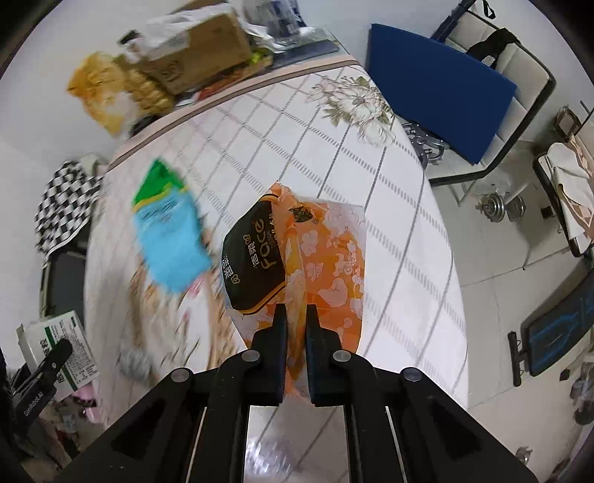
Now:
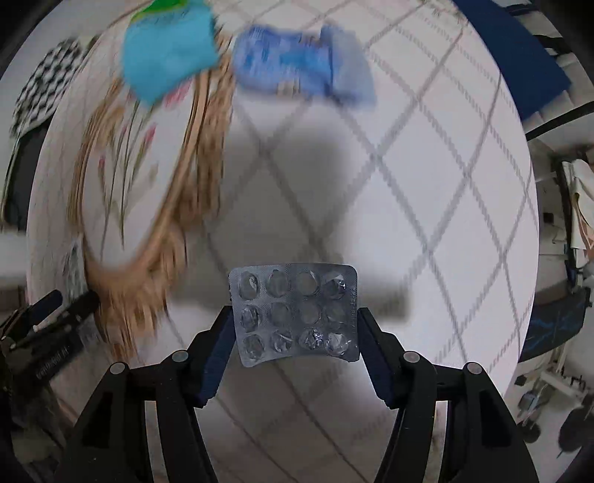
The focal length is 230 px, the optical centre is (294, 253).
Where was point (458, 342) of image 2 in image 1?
hidden
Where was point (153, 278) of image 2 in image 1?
hidden
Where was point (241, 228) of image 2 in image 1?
hidden
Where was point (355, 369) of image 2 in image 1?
hidden
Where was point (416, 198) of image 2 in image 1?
[377, 343]
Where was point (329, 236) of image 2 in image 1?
hidden
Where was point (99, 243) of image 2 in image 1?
hidden
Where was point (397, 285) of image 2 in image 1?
hidden
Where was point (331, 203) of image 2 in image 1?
hidden
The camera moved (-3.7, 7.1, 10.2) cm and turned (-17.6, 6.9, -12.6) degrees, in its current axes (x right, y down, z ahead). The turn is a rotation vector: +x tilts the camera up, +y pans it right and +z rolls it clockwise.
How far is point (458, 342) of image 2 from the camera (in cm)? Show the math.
Match in image 1: hidden, so can't triangulate
Estimated depth ≈ 12.8 cm
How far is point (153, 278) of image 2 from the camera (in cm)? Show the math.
Match in image 1: hidden, so can't triangulate
Estimated depth ≈ 15.4 cm
